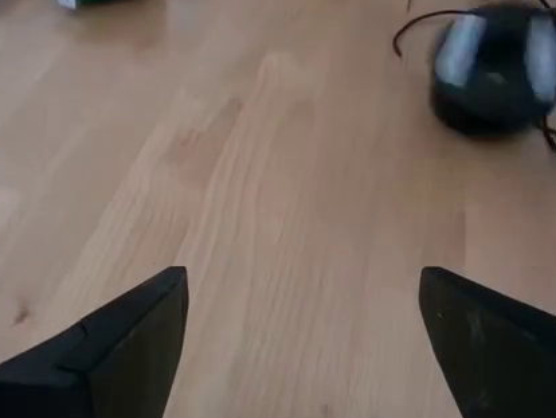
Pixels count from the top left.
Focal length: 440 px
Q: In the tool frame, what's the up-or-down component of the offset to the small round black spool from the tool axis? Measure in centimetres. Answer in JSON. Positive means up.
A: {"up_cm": 5.7}
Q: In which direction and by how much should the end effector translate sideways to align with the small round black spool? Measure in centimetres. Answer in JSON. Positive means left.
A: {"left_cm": -11.0}
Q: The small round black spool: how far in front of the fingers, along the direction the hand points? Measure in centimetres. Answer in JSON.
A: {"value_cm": 14.5}
